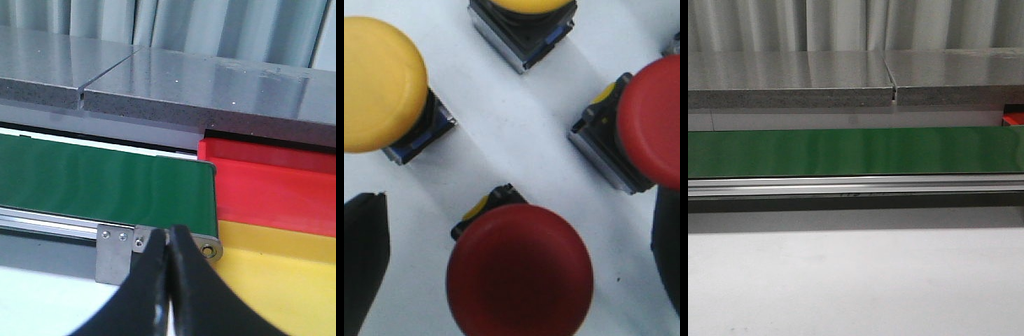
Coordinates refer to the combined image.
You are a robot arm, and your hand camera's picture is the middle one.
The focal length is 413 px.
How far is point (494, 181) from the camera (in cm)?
18.3
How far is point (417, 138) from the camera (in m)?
0.153
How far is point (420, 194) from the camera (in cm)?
18.1
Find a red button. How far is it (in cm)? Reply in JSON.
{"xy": [520, 275], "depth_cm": 10.6}
